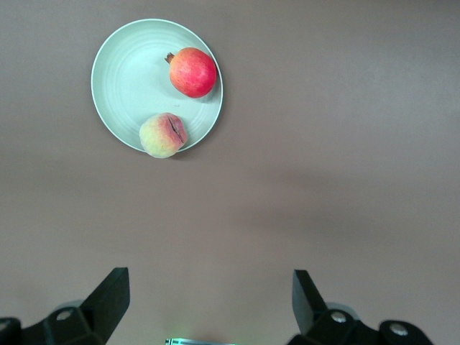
[INFO] breadth of the fruit at [192, 67]: 7 centimeters
[INFO] camera-nearest of the fruit at [192, 67] and the plate: The fruit
[INFO] estimated 3D distance, the fruit at [192, 67] to the plate at [133, 90]: 13 centimeters
